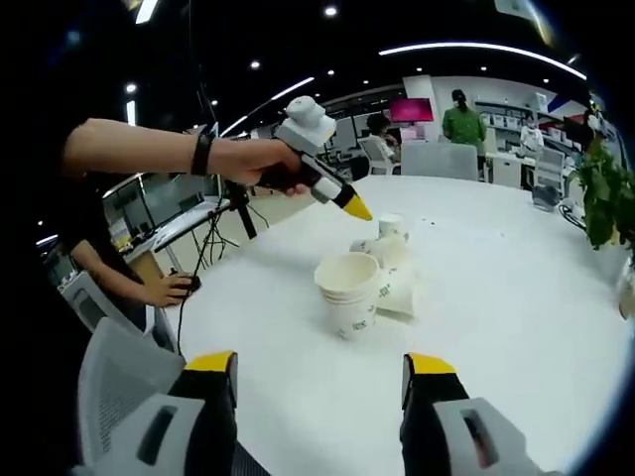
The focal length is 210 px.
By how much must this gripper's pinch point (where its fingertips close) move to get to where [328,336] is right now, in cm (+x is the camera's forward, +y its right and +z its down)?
(15.7, 0.3, 6.2)

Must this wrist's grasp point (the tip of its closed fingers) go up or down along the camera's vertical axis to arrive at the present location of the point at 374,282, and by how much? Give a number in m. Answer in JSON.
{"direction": "up", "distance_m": 0.026}

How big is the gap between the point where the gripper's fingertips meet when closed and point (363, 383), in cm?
13.2

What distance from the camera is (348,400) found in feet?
0.639

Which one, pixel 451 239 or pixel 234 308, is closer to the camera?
pixel 234 308

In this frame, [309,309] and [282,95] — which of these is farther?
[282,95]

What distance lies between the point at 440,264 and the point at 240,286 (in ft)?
1.401

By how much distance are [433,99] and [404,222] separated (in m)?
4.682

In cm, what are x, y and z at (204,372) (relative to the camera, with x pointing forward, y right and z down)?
(7.8, -5.5, 5.7)

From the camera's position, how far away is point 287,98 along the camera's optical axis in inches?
160.92

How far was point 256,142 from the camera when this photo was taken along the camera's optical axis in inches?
9.39

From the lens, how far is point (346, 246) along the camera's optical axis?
500mm

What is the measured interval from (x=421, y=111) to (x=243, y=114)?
13.673 feet

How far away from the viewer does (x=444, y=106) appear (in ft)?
9.811

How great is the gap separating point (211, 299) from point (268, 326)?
0.187 metres

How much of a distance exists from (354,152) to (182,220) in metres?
4.287

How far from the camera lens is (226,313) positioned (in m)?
0.373

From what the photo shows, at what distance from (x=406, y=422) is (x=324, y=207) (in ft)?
2.562

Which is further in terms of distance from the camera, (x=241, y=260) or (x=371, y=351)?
(x=241, y=260)

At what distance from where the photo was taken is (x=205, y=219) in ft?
1.696

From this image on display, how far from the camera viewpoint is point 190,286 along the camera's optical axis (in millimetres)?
455

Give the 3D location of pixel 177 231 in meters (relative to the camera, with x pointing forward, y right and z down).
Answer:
(0.482, -0.394, -0.067)

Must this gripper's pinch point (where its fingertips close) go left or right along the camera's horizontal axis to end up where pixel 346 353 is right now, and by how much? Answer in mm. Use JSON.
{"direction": "right", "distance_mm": 26}

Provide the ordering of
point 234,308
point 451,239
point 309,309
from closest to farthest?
point 309,309
point 234,308
point 451,239

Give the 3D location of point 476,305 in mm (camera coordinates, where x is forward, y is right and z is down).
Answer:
(250, 246, 79)

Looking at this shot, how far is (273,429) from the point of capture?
172 millimetres

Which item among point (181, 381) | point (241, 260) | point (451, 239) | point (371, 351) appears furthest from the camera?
point (241, 260)
